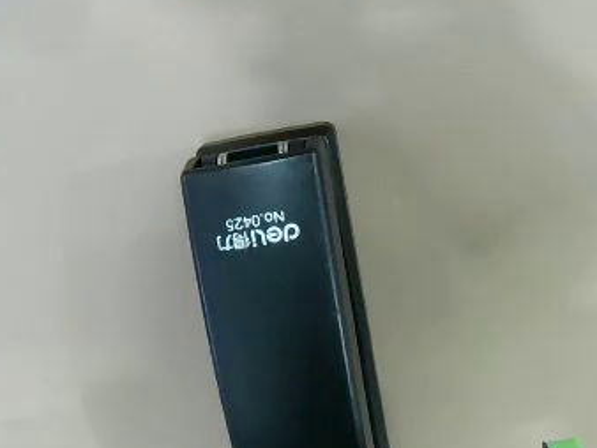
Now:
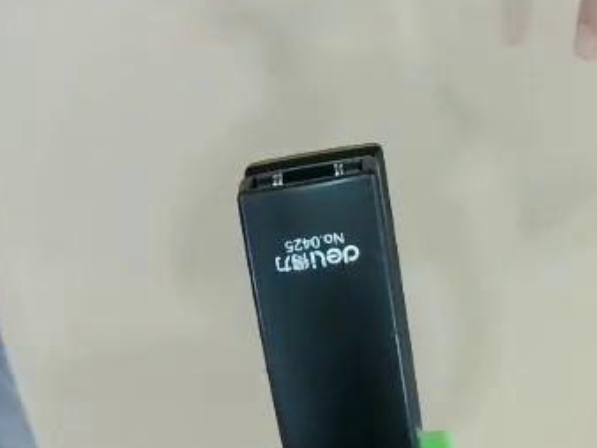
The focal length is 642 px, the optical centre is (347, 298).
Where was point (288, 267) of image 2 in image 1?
moved
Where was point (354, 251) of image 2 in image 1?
moved
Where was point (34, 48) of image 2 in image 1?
out of view
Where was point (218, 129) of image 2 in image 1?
out of view
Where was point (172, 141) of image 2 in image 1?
out of view
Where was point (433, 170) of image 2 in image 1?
hidden
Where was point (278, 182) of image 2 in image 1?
on the gripper
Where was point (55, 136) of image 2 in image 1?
out of view
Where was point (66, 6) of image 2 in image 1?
out of view
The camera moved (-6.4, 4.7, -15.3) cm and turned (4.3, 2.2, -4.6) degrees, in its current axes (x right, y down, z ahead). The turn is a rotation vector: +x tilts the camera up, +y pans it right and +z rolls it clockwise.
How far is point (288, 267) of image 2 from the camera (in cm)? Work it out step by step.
Same point in image 1: it moved, so can't triangulate
Depth by eye ≈ 11.8 cm
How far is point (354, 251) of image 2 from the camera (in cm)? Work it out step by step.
Same point in image 1: it moved, so can't triangulate
Depth by eye ≈ 11.6 cm
